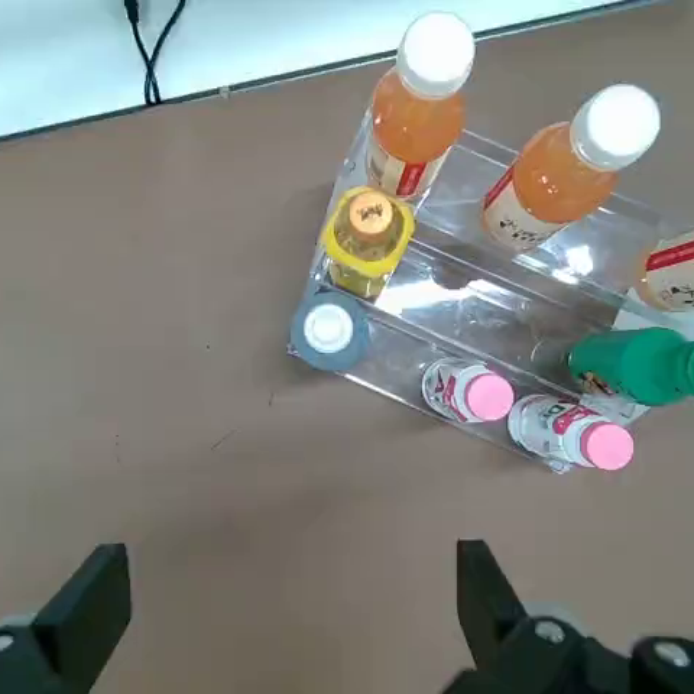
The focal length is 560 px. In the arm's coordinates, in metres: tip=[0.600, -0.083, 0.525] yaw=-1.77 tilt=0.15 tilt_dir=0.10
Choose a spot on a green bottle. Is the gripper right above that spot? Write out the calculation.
Green bottle: at (649, 365)
Going straight down, the gripper lands at: (343, 408)
Error right in the image ≈ 0.246 m
Error up in the image ≈ 0.049 m
Image right, in the arm's axes = (cos(yaw), sin(yaw)) = (cos(-1.77), sin(-1.77)) = (-0.198, -0.980)
Image up, in the arm's axes = (-sin(yaw), cos(yaw)) = (0.980, -0.198)
Move = error right * image right + error up * image up = 0.246 * (-0.198, -0.980) + 0.049 * (0.980, -0.198) = (-0.001, -0.251) m
Target = tip + move = (0.600, -0.083) + (-0.001, -0.251) = (0.599, -0.334) m
Distance to move = sqrt((-0.001)^2 + (-0.251)^2) = 0.251 m
Lined up (within 0.02 m)? 0.251 >= 0.02, so no
